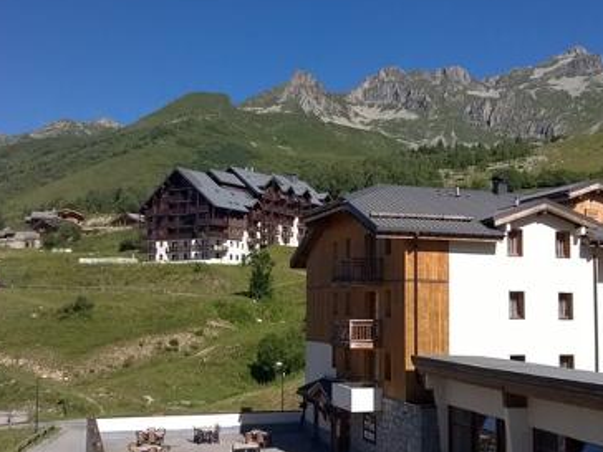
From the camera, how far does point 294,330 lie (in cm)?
5760

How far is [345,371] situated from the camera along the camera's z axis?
30781 millimetres

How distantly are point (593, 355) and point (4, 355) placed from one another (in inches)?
1861

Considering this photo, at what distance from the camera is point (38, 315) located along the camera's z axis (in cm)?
6679

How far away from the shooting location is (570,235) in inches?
1123

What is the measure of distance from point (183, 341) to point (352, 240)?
34706mm

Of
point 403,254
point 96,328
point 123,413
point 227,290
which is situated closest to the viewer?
point 403,254

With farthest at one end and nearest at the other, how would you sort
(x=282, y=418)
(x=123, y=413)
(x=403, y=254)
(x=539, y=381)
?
1. (x=123, y=413)
2. (x=282, y=418)
3. (x=403, y=254)
4. (x=539, y=381)

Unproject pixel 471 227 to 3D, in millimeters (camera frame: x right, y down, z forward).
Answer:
(5896, 60, 26481)

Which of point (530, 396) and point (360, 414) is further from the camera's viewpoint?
point (360, 414)

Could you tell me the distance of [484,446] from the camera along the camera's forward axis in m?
25.1

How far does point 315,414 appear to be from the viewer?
3456 centimetres

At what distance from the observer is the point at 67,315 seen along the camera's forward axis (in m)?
66.0

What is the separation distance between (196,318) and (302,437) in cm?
3137

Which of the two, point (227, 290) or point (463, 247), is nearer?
point (463, 247)

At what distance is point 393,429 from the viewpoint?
2651 centimetres

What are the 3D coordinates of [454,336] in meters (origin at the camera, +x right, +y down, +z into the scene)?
(5.28, 3.82, 26.19)

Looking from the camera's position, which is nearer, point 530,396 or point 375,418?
point 530,396

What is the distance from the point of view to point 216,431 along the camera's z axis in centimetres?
3505

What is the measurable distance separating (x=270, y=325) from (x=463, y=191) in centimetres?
3691

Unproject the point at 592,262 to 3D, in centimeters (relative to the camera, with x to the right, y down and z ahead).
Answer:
(1111, 139, 2899)

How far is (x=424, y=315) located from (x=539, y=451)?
725 centimetres

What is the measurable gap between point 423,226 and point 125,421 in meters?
20.2
